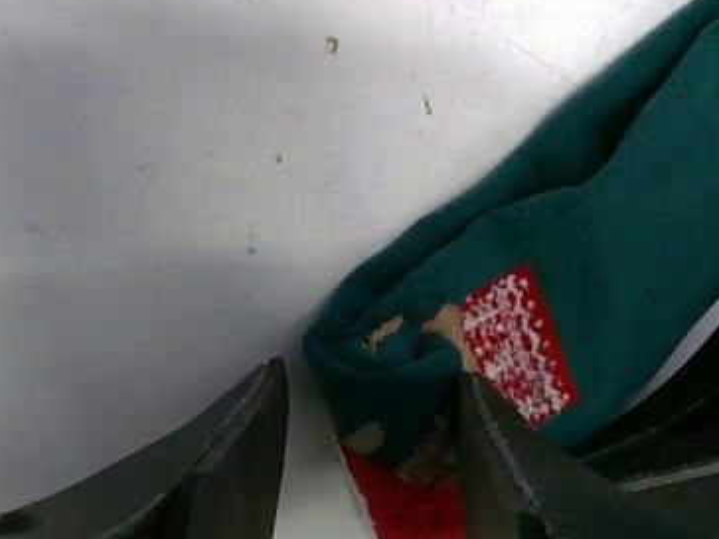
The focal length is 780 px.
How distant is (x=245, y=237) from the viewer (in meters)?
0.142

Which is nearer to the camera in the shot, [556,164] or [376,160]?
[376,160]

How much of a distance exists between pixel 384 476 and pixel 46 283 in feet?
0.246

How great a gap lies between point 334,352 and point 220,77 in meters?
0.055

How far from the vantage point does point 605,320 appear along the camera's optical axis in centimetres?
18.9

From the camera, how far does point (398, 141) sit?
0.156 m

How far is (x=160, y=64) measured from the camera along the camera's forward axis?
12.5 cm

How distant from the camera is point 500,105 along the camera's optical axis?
170mm

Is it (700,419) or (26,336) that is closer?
(26,336)

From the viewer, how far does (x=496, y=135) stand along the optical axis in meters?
0.172

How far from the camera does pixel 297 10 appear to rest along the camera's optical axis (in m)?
0.136

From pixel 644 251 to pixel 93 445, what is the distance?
0.455 ft

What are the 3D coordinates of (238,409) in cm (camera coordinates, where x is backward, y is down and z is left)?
(-11.8, 2.1, 1.8)

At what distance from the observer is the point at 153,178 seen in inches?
5.10

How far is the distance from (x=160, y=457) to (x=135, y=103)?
0.057 meters

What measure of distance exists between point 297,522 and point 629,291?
0.100m

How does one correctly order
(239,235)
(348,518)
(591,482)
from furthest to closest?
(348,518) > (239,235) > (591,482)

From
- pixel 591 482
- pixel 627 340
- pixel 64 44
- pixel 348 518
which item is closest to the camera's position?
pixel 591 482

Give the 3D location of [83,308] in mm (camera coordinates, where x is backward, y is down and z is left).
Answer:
(-128, 7, 45)

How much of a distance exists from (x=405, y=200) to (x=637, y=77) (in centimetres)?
7.5

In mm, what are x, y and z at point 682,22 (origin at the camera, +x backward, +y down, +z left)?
(-197, -64, -84)

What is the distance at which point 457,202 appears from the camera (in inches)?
6.65

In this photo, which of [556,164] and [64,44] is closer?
[64,44]
